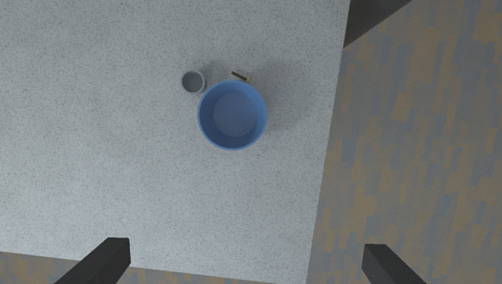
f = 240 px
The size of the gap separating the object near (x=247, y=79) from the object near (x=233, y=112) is 11 millimetres.
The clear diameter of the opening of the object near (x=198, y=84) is 36 millimetres.
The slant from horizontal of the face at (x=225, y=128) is 0 degrees.
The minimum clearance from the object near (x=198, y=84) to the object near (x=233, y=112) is 15 millimetres.
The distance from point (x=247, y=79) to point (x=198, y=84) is 91 millimetres.
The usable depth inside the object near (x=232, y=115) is 52 millimetres.
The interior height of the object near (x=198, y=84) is 25 millimetres.
